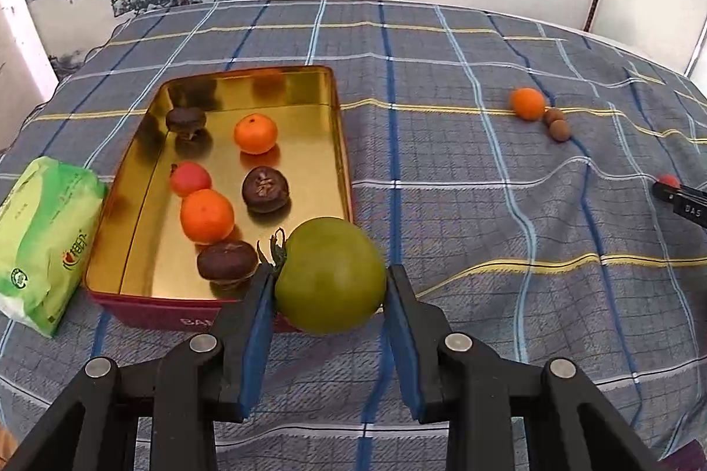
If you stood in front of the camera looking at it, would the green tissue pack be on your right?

Yes.

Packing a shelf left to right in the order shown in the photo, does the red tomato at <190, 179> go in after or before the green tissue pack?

After.

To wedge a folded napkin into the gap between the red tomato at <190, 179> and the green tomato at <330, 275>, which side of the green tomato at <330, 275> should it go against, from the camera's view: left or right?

Left.

